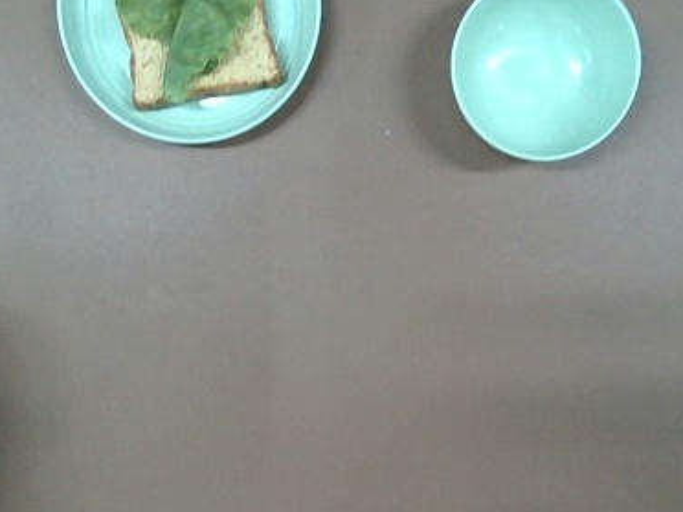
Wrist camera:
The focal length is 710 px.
| distance from camera to the surface at <649, 200> | 575 mm. |
| camera range to the surface at <595, 279> | 577 mm. |
| the surface at <496, 439> / the surface at <649, 200> distance | 229 mm. |
| the surface at <496, 439> z-depth | 581 mm. |
| camera-to-surface at <467, 479> distance | 582 mm. |
| the surface at <39, 114> camera distance | 577 mm. |
| camera-to-surface at <223, 145> distance | 577 mm. |
